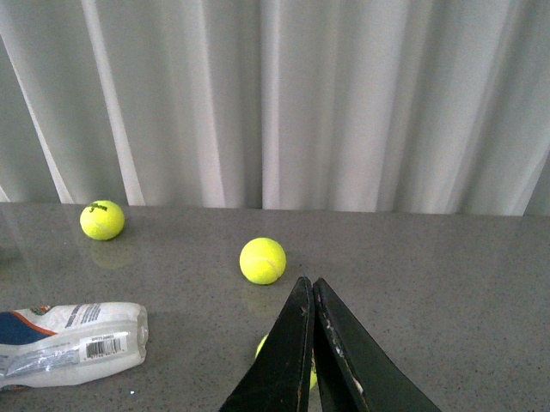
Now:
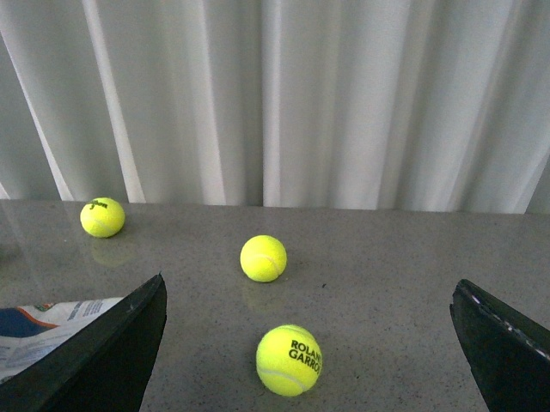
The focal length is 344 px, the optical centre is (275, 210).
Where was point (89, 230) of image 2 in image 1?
[89, 233]
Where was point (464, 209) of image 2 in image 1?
[463, 211]
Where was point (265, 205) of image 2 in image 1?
[265, 208]
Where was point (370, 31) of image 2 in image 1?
[369, 34]
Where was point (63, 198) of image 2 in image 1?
[62, 201]
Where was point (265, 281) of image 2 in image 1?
[265, 283]
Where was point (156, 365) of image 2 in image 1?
[156, 367]
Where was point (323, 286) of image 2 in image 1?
hidden
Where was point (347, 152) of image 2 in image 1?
[346, 154]
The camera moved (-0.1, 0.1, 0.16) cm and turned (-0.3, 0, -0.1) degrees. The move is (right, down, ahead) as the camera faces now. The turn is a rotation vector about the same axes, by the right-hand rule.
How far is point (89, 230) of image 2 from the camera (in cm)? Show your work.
Match in image 1: (89, 233)
Lens distortion: small
Corrected for the turn = (89, 233) rotated by (0.3, 0, 0.1) degrees = (89, 231)
Parallax in y = 231 - 230 = 1 px, too small to triangulate
Estimated depth ≈ 57.3 cm
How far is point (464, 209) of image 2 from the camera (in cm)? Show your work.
Match in image 1: (463, 211)
Lens distortion: small
Corrected for the turn = (463, 211) rotated by (0.3, 0, 0.1) degrees = (463, 210)
Parallax in x = 463 - 464 = -1 px, too small to triangulate
Estimated depth ≈ 74.5 cm
